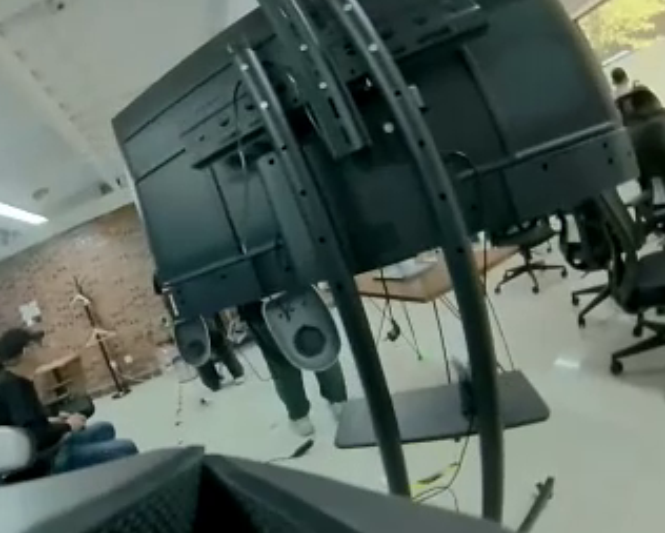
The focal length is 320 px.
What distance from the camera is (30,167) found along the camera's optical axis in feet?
7.130

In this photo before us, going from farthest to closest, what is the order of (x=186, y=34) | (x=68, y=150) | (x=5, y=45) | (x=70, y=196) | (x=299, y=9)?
1. (x=70, y=196)
2. (x=68, y=150)
3. (x=186, y=34)
4. (x=5, y=45)
5. (x=299, y=9)

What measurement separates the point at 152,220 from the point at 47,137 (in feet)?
8.366

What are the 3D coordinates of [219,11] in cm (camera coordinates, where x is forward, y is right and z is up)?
(190.8, -65.4, 190.2)

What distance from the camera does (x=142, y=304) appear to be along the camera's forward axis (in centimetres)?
346.5

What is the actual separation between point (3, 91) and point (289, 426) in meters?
3.094

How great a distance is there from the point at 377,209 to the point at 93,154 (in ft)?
11.108

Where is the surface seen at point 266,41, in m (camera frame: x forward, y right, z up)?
(0.682, -0.119, 0.547)

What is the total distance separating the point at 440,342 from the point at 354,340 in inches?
83.87

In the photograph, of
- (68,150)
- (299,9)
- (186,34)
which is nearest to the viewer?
(299,9)

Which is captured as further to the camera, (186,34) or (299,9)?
(186,34)

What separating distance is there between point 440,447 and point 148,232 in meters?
1.568

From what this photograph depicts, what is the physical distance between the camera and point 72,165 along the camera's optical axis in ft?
8.595

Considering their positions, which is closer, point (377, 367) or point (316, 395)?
point (377, 367)

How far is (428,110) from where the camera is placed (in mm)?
645

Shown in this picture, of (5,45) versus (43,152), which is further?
(43,152)

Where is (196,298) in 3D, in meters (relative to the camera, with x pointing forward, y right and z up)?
(0.781, -0.351, -0.084)

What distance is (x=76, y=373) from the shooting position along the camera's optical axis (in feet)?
10.150

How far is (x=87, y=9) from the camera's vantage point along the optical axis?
124.1cm

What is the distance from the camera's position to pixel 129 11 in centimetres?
147.2

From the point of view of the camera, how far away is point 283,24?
574 mm

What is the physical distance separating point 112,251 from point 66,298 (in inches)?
37.50

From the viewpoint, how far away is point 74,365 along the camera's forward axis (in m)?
3.087
